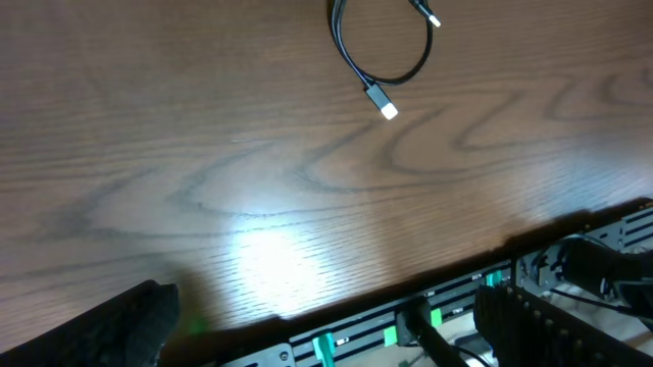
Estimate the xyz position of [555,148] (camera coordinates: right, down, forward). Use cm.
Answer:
(30.2, -4.7, 43.9)

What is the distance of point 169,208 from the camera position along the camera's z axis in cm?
30.5

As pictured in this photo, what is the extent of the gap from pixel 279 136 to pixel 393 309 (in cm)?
24.1

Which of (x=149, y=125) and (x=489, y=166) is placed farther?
(x=489, y=166)

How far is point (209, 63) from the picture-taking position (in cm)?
28.8

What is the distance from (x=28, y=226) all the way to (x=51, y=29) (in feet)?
0.53

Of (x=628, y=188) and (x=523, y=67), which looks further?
(x=628, y=188)

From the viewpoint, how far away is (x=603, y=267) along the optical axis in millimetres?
402

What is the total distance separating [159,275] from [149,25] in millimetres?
223

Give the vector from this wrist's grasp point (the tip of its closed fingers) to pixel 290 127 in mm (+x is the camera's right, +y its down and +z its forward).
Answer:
(-37, -88, 228)

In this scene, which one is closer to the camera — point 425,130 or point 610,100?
point 425,130

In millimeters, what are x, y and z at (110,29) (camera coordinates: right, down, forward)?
(-174, -123, 261)

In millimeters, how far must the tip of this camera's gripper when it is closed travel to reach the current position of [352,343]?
324

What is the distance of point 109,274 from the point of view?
0.30 m

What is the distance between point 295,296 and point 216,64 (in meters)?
0.25

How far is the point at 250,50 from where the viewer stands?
0.30 m

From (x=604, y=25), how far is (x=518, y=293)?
19.88 inches

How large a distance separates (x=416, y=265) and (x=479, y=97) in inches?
8.42

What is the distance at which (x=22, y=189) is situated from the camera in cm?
26.7

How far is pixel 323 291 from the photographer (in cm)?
37.7

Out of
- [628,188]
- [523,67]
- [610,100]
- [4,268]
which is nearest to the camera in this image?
[4,268]

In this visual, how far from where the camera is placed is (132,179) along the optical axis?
0.952 ft

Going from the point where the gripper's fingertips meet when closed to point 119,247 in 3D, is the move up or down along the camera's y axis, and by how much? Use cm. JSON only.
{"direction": "down", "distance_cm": 2.4}

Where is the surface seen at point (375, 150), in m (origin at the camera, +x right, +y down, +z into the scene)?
(0.050, -0.036, 0.357)

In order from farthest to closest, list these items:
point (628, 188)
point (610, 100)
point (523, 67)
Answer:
point (628, 188)
point (610, 100)
point (523, 67)

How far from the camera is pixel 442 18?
347 millimetres

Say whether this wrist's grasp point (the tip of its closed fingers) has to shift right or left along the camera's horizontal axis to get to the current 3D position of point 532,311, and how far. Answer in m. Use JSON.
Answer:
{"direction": "right", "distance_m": 0.048}
